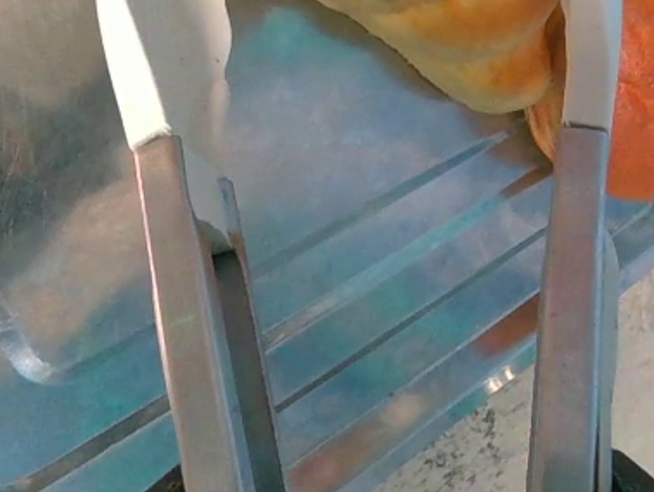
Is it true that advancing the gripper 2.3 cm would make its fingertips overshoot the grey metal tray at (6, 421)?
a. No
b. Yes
a

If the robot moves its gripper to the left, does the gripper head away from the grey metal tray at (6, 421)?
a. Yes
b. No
b

